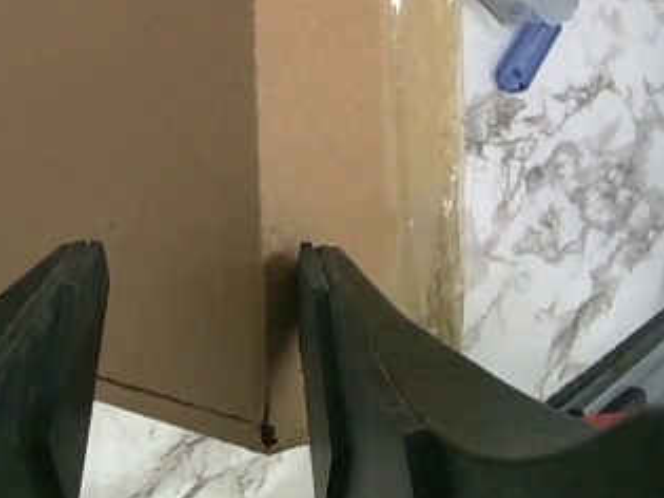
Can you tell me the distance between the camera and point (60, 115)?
0.599 feet

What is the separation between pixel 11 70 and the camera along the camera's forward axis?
0.639 ft

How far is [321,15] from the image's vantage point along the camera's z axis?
15.5cm

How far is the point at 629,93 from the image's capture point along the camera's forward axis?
0.707 meters

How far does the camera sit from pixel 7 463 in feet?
0.305

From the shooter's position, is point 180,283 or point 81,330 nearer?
point 81,330

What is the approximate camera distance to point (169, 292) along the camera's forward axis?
0.163 metres

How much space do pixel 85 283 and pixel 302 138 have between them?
0.048m

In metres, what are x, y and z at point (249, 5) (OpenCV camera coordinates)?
(-0.015, -0.044, 0.144)

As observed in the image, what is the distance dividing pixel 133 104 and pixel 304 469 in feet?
0.981

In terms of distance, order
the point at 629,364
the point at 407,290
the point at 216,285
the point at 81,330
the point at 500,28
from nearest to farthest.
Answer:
the point at 81,330 < the point at 216,285 < the point at 407,290 < the point at 500,28 < the point at 629,364

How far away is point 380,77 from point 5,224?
10.4 cm

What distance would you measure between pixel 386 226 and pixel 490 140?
392 mm

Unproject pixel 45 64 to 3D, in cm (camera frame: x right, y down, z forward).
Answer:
(-6.7, -4.3, 18.5)

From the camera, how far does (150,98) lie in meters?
0.163

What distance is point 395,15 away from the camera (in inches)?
6.66

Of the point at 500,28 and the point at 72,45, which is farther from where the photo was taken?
the point at 500,28

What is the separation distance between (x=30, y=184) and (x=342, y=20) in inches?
3.44

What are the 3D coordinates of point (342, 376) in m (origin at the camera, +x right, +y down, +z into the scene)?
(0.001, 0.016, 0.107)

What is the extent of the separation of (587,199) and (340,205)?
20.83 inches

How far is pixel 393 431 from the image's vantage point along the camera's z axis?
0.076 meters

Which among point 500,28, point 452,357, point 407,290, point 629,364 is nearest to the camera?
point 452,357

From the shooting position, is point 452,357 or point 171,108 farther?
point 171,108
